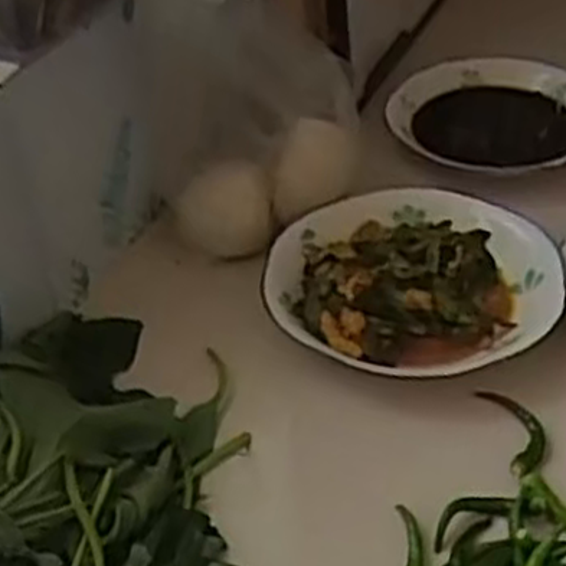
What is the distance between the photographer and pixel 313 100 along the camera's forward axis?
83.6cm

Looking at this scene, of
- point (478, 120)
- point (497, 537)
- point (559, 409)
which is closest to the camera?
point (497, 537)

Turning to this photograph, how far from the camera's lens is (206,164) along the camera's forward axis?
85.3 cm

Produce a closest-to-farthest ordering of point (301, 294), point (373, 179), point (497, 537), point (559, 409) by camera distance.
point (497, 537)
point (559, 409)
point (301, 294)
point (373, 179)

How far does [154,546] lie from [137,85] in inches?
14.48

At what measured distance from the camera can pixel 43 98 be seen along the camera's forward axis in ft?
2.46

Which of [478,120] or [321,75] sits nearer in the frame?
[321,75]

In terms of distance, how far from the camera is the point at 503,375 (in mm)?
714

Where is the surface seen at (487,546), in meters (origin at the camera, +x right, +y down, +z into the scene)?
(0.124, 0.159, 0.617)

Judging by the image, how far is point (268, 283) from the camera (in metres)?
0.80

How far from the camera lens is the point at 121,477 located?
0.62m

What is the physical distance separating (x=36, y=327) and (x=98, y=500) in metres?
0.21

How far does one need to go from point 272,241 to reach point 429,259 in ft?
0.44

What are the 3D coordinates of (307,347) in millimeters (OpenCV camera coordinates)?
(17, 46, 730)

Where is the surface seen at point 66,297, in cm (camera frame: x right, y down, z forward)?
(-16.7, 1.1, 80.2)

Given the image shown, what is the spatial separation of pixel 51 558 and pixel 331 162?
0.43 meters

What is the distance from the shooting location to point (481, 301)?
781mm

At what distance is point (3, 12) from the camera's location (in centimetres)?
67.3

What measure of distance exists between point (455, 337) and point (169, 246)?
0.865 feet

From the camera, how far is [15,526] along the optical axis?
55.3 centimetres

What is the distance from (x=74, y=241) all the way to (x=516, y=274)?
338 mm

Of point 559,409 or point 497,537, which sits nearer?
point 497,537

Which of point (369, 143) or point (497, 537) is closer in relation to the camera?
point (497, 537)
